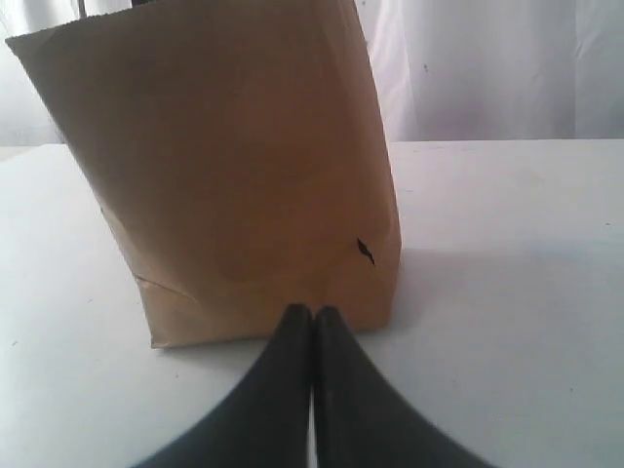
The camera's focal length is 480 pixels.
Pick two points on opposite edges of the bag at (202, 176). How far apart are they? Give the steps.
Actual size ≈ 21.2 cm
Endpoints: (97, 196), (384, 142)
Apparent size = sqrt((384 - 97)^2 + (196 - 142)^2) = 292 px
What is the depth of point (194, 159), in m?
0.313
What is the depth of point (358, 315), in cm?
37.6
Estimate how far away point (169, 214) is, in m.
0.336
